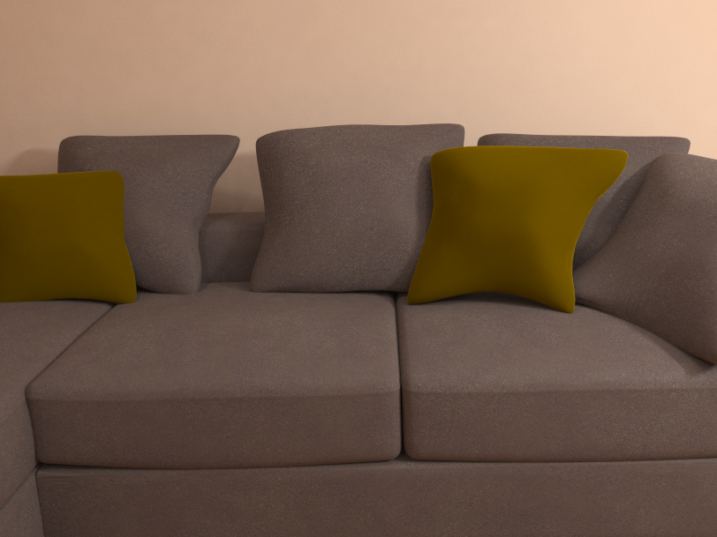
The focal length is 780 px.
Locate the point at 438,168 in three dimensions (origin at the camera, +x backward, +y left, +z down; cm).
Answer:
(-265, -27, -34)

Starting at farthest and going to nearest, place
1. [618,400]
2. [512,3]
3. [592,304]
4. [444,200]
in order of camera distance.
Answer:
1. [512,3]
2. [444,200]
3. [592,304]
4. [618,400]

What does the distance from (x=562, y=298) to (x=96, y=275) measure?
156cm

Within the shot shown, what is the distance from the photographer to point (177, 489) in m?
2.13

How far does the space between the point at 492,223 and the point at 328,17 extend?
1.27 metres

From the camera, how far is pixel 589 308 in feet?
7.85

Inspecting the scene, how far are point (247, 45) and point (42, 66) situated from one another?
87 cm

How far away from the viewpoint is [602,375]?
2.02 meters

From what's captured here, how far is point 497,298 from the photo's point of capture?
2.56m

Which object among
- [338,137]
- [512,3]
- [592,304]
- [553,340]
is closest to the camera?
[553,340]

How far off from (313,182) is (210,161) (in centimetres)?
47

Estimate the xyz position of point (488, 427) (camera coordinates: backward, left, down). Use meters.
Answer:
(-2.05, -0.34, 0.41)

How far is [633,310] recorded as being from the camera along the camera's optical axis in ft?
7.44

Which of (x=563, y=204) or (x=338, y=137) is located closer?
(x=563, y=204)

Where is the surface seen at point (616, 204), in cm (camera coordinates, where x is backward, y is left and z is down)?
(-259, -85, -21)

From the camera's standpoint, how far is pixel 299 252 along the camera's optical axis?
2707mm

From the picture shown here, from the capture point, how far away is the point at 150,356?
2.19 metres

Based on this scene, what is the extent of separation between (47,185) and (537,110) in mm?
1952

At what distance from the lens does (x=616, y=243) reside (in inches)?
95.6

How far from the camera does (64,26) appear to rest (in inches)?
126

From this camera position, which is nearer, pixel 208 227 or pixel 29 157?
pixel 208 227

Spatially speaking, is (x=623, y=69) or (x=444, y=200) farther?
(x=623, y=69)

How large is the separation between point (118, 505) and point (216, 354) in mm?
485
